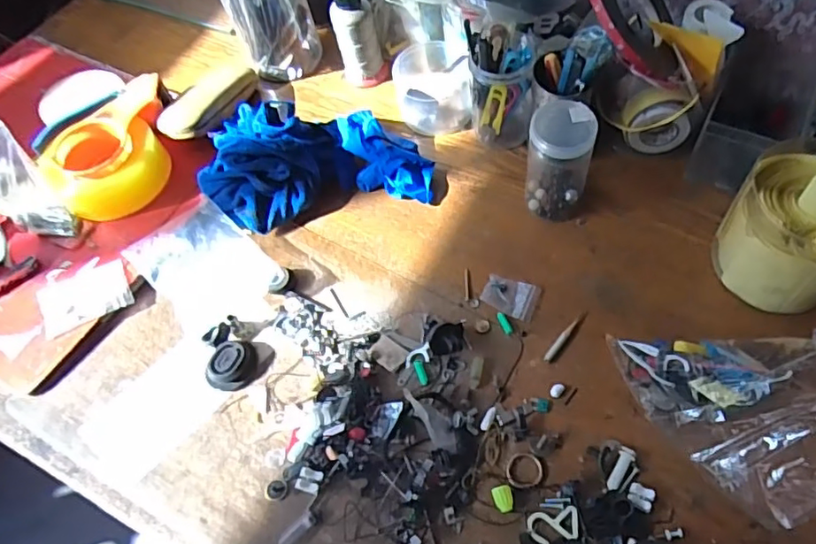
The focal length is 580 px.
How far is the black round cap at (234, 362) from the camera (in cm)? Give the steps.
Edges: (205, 367), (258, 367)
Actual size ≈ 5.0 cm
Size in the image = 258 - 205 = 53 px
Distance = focal length * actual size / size in the image = 580 * 5.0 / 53 = 54.7 cm
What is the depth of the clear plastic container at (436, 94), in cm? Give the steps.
Edges: (431, 41), (431, 136)
Actual size ≈ 11.7 cm
Size in the image = 136 - 41 = 95 px
Distance = focal length * actual size / size in the image = 580 * 11.7 / 95 = 71.4 cm
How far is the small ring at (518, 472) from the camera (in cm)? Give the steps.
Edges: (504, 471), (544, 471)
Actual size ≈ 3.5 cm
Size in the image = 544 - 504 = 40 px
Distance = focal length * actual size / size in the image = 580 * 3.5 / 40 = 50.8 cm
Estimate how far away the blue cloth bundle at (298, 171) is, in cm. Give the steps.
Edges: (197, 174), (434, 173)
Actual size ≈ 26.8 cm
Size in the image = sqrt((434 - 197)^2 + (174 - 173)^2) = 237 px
Distance = focal length * actual size / size in the image = 580 * 26.8 / 237 = 65.6 cm
